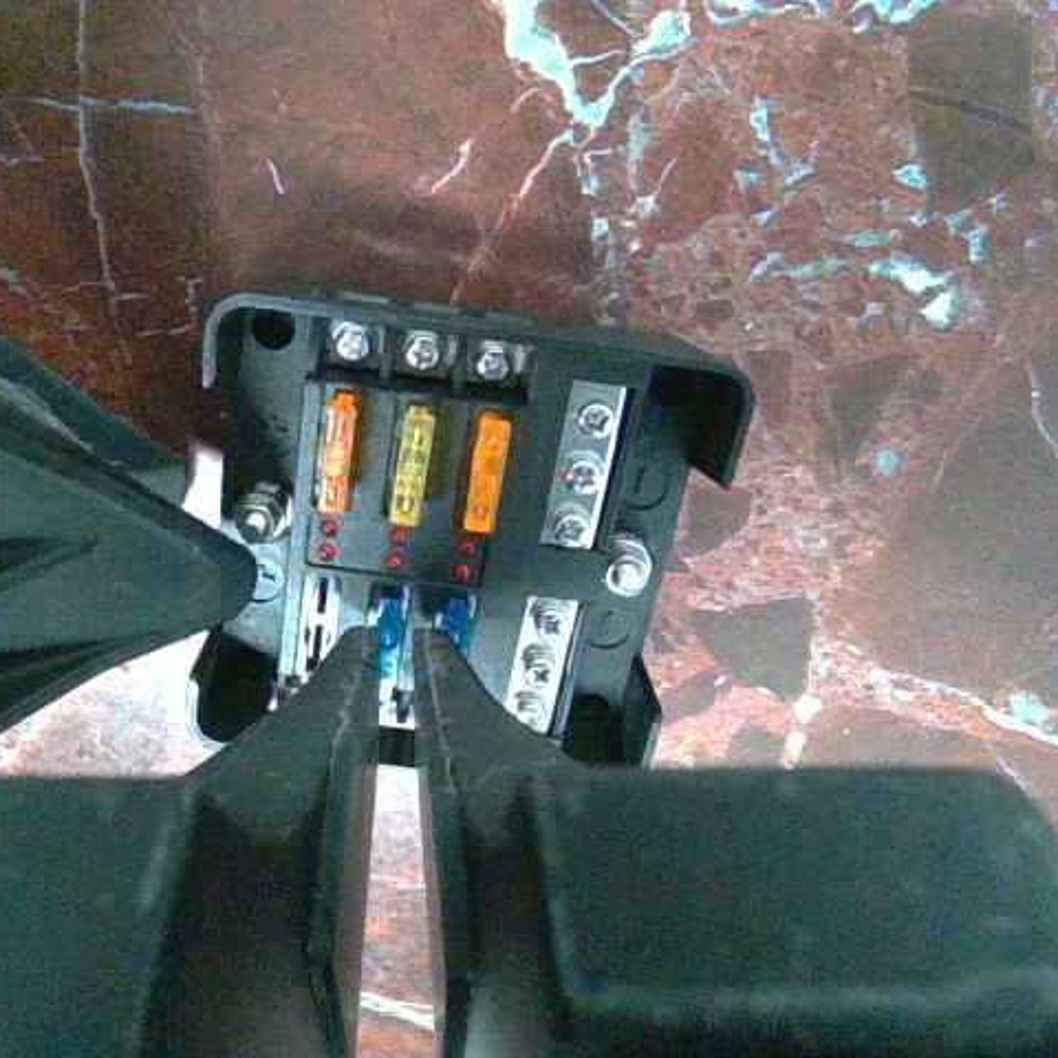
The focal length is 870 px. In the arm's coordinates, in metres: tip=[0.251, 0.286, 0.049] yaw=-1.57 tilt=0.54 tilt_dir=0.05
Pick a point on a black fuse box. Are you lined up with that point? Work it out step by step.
Black fuse box: at (679, 474)
Spot straight below the gripper: (374, 614)
Gap right in the image ~ 0.057 m
Gap up in the image ~ 0.023 m
Image right, in the arm's axes = (cos(yaw), sin(yaw)) = (cos(-1.57), sin(-1.57)) = (0.001, -1.000)
Image up, in the arm's axes = (-sin(yaw), cos(yaw)) = (1.000, 0.001)
Move = gap right * image right + gap up * image up = 0.057 * (0.001, -1.000) + 0.023 * (1.000, 0.001) = (0.023, -0.057) m
New position = tip + move = (0.251, 0.286) + (0.023, -0.057) = (0.274, 0.229) m
Distance to move = sqrt(0.023**2 + (-0.057)**2) = 0.061 m
Lined up (within 0.02 m)? 0.061 >= 0.02, so no
